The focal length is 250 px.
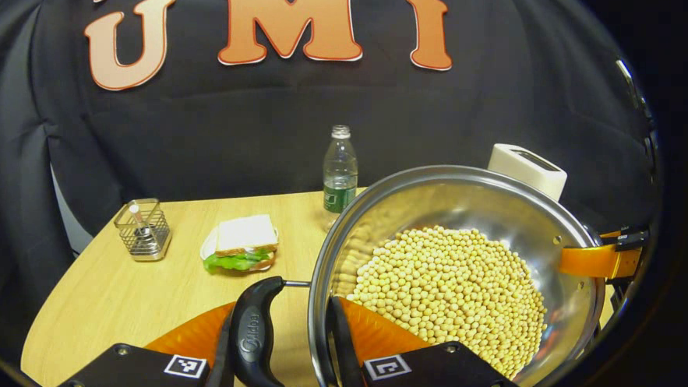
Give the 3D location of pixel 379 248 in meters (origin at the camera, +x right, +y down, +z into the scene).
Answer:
(0.033, 0.055, 0.216)

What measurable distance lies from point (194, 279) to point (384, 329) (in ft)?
0.745

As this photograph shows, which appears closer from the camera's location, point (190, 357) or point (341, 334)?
point (190, 357)

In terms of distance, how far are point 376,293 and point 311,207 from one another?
0.806 feet

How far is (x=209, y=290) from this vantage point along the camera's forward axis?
21.7 centimetres

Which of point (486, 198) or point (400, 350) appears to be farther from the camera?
point (486, 198)

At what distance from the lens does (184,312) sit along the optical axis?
0.592 ft

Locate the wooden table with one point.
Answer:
[121, 297]

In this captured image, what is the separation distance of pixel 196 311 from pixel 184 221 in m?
0.200

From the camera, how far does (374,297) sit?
0.588 ft

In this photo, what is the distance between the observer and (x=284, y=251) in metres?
0.295

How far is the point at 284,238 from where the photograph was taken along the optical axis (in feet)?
1.057

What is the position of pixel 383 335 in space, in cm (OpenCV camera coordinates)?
(2.1, 7.0, 9.2)

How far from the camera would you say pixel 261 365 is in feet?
0.246

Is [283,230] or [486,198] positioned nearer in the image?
[486,198]

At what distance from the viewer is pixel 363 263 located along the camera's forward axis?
0.204 meters

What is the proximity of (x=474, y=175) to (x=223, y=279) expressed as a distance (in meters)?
0.287

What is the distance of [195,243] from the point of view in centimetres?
28.5
